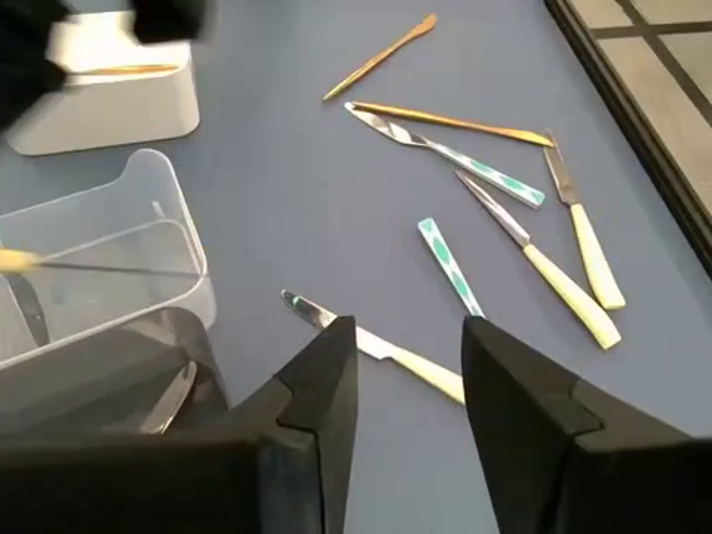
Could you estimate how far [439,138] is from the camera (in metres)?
0.513

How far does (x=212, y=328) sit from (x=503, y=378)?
352mm

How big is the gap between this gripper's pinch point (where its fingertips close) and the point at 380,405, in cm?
28.1

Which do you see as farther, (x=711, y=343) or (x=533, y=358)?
(x=711, y=343)

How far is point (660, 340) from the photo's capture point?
0.413 meters

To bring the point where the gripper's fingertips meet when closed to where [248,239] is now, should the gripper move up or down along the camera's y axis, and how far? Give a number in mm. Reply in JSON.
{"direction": "up", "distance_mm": 43}

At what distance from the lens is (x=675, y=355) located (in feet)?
1.336

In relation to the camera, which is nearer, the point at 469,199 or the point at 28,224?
the point at 28,224

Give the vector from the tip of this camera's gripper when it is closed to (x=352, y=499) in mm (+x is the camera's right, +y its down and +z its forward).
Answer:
(-14, 146, 233)

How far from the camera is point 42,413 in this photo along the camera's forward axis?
352mm

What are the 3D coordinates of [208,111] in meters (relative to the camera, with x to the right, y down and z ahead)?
(-0.158, -0.166, 0.516)

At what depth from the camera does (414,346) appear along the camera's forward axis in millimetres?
400

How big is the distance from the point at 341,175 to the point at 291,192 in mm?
53

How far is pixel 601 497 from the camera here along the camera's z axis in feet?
0.184

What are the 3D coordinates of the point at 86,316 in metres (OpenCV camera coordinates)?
(-0.222, 0.041, 0.398)

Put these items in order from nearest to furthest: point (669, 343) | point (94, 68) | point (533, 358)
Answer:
point (533, 358), point (669, 343), point (94, 68)

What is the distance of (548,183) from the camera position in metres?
0.492

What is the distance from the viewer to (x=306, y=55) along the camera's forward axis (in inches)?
22.36

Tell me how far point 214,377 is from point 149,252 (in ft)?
0.444

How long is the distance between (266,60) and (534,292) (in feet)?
1.300

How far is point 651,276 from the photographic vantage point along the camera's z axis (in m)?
0.445

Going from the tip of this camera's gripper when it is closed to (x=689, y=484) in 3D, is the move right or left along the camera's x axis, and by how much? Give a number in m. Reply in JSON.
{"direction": "right", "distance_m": 0.019}

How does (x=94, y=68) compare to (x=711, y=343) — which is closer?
(x=711, y=343)

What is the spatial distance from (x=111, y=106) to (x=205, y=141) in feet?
0.298

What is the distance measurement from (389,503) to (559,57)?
54.6cm

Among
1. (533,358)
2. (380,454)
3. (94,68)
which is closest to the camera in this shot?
(533,358)

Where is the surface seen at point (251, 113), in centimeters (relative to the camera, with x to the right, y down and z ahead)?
(-11.2, -16.5, 51.8)
